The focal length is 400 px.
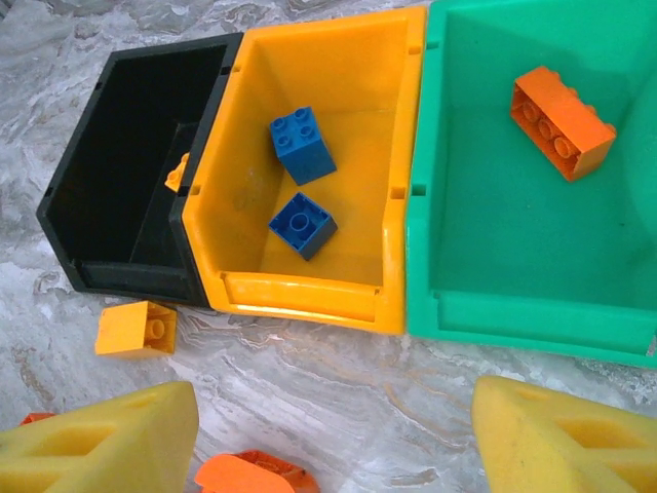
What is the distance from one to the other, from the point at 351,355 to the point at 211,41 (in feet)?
0.757

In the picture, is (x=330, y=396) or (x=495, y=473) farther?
(x=330, y=396)

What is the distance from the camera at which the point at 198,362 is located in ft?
0.897

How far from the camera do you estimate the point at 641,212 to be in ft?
0.658

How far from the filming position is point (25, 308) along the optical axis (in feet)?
1.128

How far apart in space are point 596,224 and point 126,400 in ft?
0.806

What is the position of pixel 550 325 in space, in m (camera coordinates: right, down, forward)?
(0.100, 0.035, 0.181)

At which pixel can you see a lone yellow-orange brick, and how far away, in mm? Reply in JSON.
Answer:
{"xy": [136, 329], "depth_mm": 261}

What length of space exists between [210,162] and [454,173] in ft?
0.505

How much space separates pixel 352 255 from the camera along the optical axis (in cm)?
26.4

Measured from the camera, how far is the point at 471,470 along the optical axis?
203mm

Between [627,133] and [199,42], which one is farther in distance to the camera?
[199,42]

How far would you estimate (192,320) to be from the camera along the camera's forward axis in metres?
0.287

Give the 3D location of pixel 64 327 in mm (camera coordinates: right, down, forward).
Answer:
(-215, 65, 322)

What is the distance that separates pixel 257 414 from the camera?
9.75 inches

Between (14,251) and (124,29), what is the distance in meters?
0.282

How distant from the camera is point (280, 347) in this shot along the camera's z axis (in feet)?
0.851

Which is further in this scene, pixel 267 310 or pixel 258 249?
pixel 258 249
